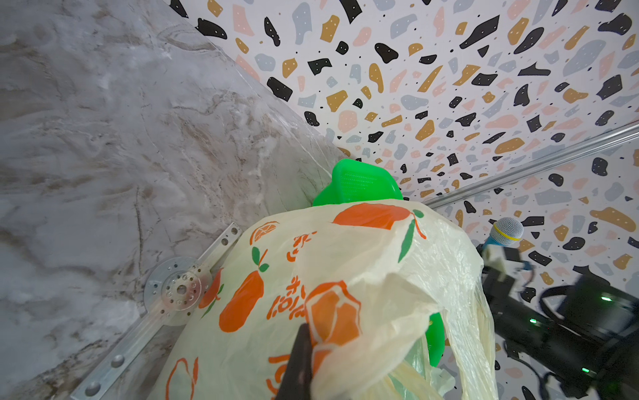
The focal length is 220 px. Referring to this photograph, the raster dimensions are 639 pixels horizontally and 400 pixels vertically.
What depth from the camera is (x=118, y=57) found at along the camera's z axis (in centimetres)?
27.4

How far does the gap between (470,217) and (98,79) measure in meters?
0.943

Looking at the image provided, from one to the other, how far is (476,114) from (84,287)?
73.6 cm

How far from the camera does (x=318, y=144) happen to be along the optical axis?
537mm

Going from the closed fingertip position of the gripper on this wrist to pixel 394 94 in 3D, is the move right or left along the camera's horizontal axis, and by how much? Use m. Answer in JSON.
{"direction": "right", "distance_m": 0.176}

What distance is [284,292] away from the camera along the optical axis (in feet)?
0.461

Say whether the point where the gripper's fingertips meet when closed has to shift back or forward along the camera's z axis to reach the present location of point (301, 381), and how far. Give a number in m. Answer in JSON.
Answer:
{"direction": "back", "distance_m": 0.029}

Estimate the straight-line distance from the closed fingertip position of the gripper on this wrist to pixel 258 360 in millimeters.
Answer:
52

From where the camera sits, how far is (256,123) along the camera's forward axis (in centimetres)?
40.6

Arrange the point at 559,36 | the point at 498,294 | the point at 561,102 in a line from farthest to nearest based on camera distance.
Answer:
the point at 561,102 → the point at 559,36 → the point at 498,294

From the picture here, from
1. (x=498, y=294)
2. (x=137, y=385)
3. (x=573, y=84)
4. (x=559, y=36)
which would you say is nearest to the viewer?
(x=137, y=385)

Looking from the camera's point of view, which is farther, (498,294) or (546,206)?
(546,206)

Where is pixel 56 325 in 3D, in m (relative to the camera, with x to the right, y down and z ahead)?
(-0.209, 0.085, 0.179)

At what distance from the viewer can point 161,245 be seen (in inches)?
9.72

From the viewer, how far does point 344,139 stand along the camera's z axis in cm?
60.7

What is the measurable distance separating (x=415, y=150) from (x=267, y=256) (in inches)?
23.43

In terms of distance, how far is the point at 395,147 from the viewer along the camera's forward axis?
63.1 centimetres

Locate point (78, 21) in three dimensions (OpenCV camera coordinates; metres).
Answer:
(-0.270, -0.203, 0.256)

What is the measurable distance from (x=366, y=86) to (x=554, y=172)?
62.3 cm

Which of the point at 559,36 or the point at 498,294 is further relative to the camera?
the point at 559,36

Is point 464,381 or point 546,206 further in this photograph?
point 546,206

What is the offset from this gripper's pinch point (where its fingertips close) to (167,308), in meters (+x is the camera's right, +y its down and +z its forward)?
(-0.152, 0.042, 0.137)

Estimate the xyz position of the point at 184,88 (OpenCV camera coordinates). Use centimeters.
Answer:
(-19.1, -16.7, 32.5)

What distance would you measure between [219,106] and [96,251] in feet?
0.818

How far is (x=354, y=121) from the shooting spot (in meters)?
0.557

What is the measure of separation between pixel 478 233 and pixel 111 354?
0.900 meters

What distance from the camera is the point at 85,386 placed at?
0.587 feet
